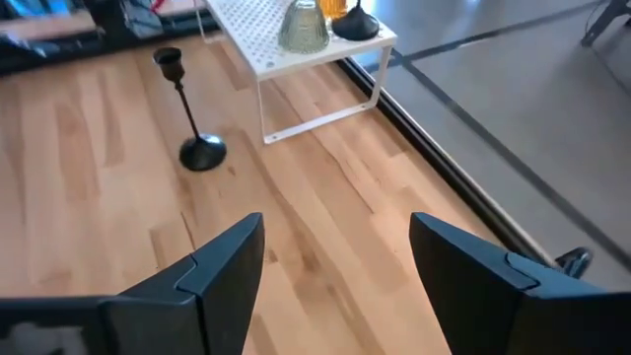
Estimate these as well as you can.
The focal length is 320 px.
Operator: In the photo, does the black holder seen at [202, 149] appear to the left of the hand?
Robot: yes
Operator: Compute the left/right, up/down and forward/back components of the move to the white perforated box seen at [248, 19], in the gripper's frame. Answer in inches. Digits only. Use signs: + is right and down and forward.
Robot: -4.1, -4.1, 16.4
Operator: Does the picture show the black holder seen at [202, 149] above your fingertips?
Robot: yes
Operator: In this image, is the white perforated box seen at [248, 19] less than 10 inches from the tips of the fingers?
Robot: no
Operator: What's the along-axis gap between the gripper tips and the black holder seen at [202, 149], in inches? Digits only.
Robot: 13.9
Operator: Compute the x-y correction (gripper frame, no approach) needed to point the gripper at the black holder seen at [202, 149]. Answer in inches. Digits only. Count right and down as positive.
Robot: -6.8, 2.9
